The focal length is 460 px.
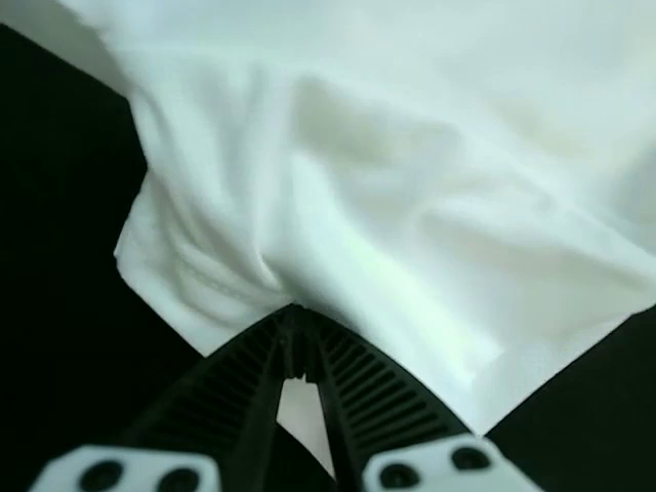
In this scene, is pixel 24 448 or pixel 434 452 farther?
pixel 24 448

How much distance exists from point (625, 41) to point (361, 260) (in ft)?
0.284

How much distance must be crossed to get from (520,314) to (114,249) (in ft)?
0.386

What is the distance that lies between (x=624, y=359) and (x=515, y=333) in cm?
3.1

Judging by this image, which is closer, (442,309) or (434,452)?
(434,452)

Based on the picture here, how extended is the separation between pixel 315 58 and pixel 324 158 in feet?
0.082

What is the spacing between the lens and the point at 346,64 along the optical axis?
4.69 inches

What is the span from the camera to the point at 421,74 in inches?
4.83

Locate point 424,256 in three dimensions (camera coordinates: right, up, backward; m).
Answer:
(0.025, -0.003, -0.134)

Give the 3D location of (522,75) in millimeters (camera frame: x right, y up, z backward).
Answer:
(49, 46, -125)

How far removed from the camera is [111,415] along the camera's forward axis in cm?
13.5

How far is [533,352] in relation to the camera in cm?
14.4

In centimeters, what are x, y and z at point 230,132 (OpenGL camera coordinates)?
(-2.8, 3.0, -12.1)

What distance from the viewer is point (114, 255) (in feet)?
0.409

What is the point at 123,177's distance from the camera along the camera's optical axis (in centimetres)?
12.0

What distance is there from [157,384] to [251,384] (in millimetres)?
45

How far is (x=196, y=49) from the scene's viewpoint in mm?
117

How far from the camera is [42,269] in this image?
12.5 cm

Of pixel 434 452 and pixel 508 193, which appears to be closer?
pixel 434 452

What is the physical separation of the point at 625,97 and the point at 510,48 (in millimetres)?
34

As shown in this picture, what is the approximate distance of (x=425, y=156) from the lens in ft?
0.406
